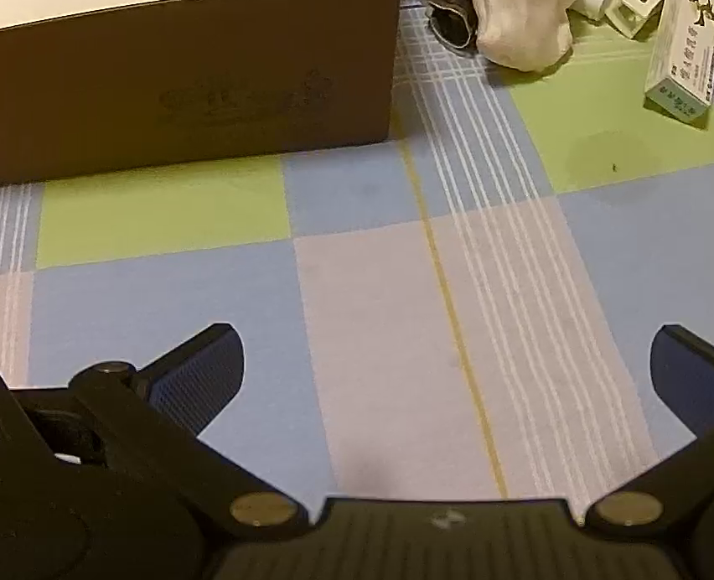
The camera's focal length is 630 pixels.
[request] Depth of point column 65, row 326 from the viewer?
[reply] About 11.8 in.
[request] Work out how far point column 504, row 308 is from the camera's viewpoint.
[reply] About 11.9 in.
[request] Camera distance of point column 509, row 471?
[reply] About 10.5 in.
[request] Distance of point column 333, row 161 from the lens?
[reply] About 13.5 in.
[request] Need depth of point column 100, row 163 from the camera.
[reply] About 13.1 in.
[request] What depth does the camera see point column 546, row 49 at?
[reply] About 14.0 in.
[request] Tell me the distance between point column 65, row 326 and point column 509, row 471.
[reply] About 8.9 in.
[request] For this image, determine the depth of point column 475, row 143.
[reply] About 13.7 in.
